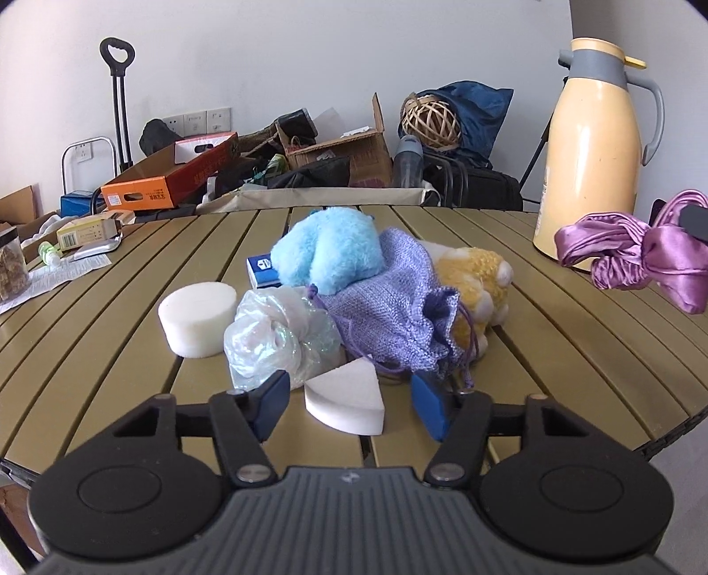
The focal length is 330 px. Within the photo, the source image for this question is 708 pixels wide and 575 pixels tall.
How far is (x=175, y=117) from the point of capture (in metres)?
0.919

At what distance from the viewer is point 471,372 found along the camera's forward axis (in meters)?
0.200

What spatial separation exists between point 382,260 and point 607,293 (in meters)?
0.282

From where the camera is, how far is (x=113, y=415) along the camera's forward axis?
0.155 meters

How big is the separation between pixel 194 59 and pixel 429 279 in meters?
1.202

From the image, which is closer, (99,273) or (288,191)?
(99,273)

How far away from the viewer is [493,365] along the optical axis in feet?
0.678

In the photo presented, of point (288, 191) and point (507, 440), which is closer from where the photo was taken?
point (507, 440)

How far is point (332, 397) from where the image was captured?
0.158m

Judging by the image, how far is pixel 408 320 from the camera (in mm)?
175

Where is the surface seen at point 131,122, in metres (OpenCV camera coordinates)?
(-0.814, -0.638, 0.890)

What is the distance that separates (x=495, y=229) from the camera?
1.594 feet

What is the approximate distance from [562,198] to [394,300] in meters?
0.314

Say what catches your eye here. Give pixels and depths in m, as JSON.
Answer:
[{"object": "tall yellow thermos jug", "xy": [589, 155], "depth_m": 0.294}, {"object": "slatted table", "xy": [111, 354], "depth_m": 0.207}, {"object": "white foam wedge", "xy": [345, 394], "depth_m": 0.158}, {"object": "lilac knitted pouch", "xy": [390, 301], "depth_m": 0.189}, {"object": "small blue box", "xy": [261, 268], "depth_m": 0.279}, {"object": "round white foam block", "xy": [197, 312], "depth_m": 0.209}]

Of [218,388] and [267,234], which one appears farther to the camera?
[267,234]

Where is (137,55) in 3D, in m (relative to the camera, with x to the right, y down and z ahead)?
(-0.787, -0.882, 0.770)

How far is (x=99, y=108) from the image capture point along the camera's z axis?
0.824 m

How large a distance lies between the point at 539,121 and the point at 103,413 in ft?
4.925
